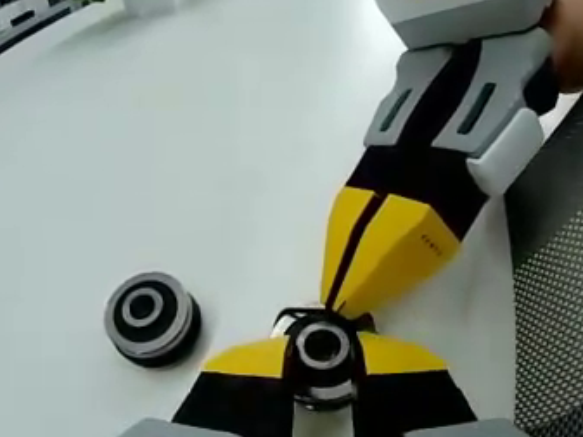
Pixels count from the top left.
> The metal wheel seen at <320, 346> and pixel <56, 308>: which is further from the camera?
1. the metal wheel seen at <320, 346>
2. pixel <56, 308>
2.
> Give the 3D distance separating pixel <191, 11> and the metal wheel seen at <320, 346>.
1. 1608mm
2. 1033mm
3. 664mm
3.
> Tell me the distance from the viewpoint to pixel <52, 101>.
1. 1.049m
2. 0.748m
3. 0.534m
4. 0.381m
4.
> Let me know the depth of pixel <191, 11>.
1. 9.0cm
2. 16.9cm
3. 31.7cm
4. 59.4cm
4.
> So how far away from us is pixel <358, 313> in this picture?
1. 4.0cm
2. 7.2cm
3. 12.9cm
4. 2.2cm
3.
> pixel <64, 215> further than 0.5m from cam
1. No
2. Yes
1.
